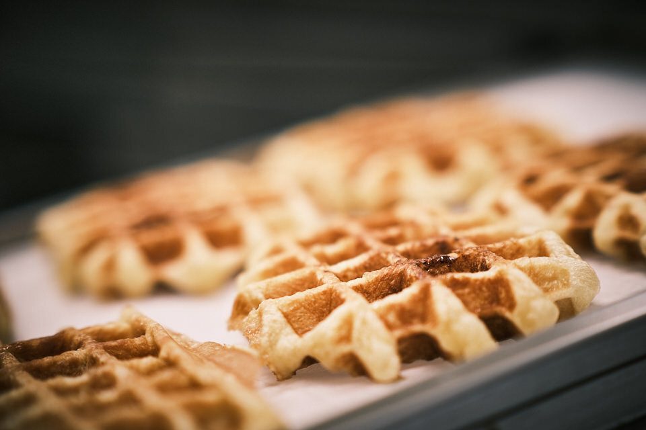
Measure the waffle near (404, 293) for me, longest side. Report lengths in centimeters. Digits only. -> 10.5
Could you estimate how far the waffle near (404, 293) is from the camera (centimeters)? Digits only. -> 22.8
